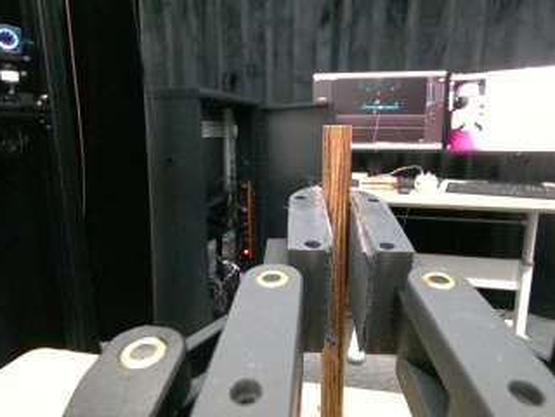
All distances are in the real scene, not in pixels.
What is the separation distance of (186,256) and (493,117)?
1429 mm

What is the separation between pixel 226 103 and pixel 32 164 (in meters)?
0.810

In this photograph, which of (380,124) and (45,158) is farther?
(380,124)

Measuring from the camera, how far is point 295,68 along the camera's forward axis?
1985 millimetres

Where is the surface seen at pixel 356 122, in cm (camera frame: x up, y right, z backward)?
(39.7, 36.8, -172.7)

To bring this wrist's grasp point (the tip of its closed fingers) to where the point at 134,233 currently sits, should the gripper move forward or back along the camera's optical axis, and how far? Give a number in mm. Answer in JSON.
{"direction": "forward", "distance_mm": 1339}

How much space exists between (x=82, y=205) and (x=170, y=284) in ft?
1.549

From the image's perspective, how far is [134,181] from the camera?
4.604 ft

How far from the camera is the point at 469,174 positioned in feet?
5.888

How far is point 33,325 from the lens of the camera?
54.75 inches

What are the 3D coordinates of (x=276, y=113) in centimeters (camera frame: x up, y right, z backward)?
(47.2, -0.1, -189.1)

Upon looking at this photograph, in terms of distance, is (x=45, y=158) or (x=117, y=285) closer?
(x=45, y=158)

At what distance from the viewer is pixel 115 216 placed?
1447mm

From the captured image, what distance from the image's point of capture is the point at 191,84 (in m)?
2.181

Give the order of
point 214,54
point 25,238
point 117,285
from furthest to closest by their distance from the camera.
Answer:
point 214,54, point 117,285, point 25,238

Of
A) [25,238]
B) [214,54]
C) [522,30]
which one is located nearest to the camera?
[25,238]

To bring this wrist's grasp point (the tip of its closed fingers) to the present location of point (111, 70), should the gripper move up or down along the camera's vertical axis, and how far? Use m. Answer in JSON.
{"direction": "up", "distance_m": 0.478}

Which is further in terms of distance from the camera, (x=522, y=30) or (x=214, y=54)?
(x=214, y=54)

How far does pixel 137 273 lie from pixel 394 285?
5.020 feet

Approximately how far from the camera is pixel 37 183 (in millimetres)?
1358

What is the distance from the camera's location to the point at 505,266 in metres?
1.677

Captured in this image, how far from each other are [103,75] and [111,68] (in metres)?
0.041

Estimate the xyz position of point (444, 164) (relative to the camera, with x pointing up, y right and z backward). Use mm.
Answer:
(219, 832, -1816)

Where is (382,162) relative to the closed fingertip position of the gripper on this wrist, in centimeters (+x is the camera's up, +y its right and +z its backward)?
(23.7, 51.4, -175.6)

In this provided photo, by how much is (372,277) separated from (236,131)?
78.77 inches

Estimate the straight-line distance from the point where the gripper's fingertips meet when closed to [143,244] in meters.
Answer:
1.445

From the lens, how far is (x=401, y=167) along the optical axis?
6.163 ft
